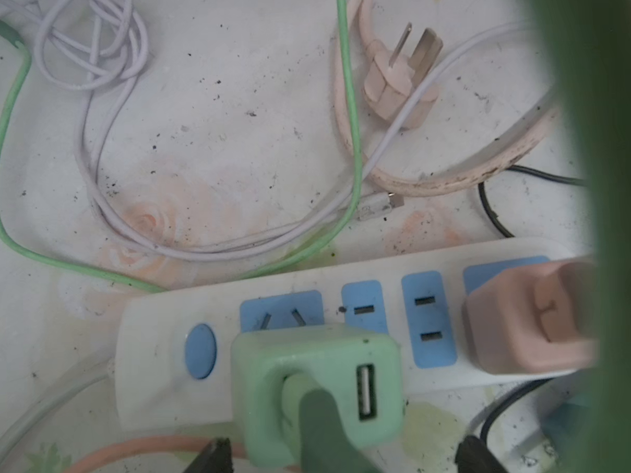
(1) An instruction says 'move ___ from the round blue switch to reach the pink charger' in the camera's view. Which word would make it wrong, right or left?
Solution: left
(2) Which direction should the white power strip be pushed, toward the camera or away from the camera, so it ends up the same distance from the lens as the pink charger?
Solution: toward the camera
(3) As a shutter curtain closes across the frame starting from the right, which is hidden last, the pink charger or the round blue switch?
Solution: the round blue switch
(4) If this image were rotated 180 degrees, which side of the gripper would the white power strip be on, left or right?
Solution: right
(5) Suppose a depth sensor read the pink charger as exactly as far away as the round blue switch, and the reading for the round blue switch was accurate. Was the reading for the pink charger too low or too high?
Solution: too high
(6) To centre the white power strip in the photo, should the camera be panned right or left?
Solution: left
